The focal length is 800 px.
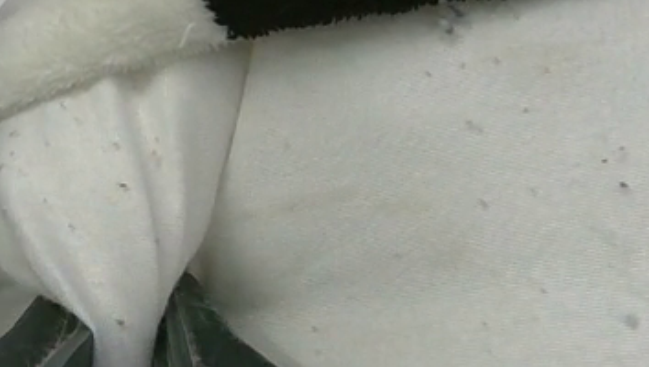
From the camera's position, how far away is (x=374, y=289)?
16.9 centimetres

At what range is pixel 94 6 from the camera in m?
0.146

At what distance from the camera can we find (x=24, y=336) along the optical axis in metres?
0.099

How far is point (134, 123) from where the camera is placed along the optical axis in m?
0.139

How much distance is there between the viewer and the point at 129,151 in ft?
0.434

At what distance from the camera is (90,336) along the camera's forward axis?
0.104m

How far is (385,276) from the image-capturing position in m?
0.169

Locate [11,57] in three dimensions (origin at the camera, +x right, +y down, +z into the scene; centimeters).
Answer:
(-5.6, -2.3, 13.6)

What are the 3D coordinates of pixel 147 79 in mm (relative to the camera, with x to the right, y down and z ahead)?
(-33, -20, 147)

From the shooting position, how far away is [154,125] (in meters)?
0.141

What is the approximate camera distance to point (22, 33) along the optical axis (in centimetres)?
13.9
